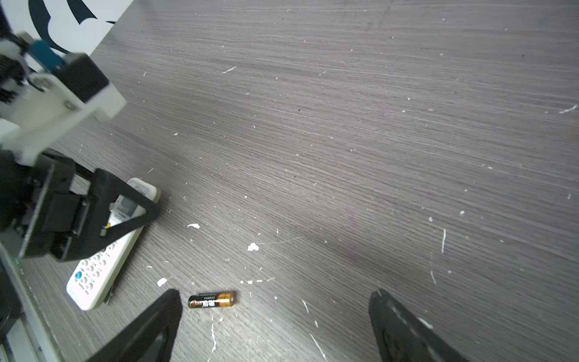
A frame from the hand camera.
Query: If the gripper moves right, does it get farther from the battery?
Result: Yes
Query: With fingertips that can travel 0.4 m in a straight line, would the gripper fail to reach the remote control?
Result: No
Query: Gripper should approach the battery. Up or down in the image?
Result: Down
